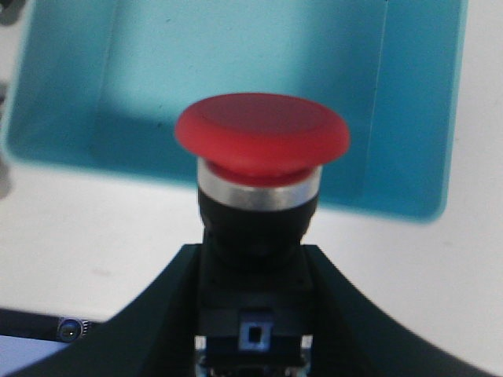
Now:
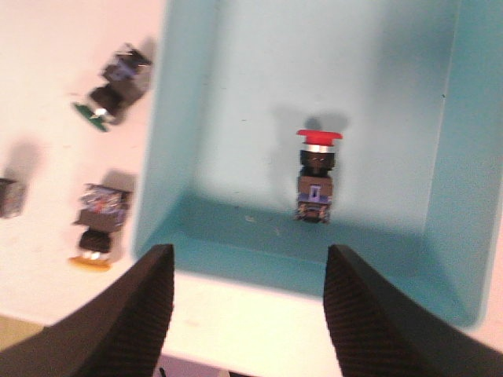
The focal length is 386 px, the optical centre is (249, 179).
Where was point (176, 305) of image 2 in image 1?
[82, 249]
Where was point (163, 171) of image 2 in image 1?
[56, 50]
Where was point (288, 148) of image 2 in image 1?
[221, 55]
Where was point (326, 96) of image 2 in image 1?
out of view
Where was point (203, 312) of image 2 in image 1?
[118, 256]
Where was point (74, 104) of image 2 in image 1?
out of view
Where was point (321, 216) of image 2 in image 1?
hidden
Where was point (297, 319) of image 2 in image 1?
hidden
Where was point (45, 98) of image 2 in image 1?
out of view
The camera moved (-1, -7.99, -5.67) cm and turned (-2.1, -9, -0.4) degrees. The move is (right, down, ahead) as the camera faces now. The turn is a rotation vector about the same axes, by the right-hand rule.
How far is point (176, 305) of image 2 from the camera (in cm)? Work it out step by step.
Same point in image 1: (82, 249)
Lens distortion: small
Without the rotation = (82, 249) rotated by (2.1, 9, 0.4) degrees = (150, 230)
Disparity in y = 230 - 305 = -75 px
Pixels from centre = 230 - 179 = 51 px
Depth = (focal length * move down - pixels from centre * move ahead) / disparity = (386 * (-7.99) - 51 * (-5.67)) / (-75) = (-3084.14 - (-289.17)) / (-75) = -2794.97 / (-75) = 37.3 cm
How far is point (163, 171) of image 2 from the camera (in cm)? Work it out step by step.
Same point in image 1: (56, 50)
Lens distortion: small
Without the rotation = (56, 50) rotated by (2.1, 9, 0.4) degrees = (126, 42)
Disparity in y = 42 - 171 = -129 px
Pixels from centre = 42 - 179 = -137 px
Depth = (focal length * move down - pixels from centre * move ahead) / disparity = (386 * (-7.99) - (-137) * (-5.67)) / (-129) = (-3084.14 - 776.79) / (-129) = -3860.93 / (-129) = 29.9 cm
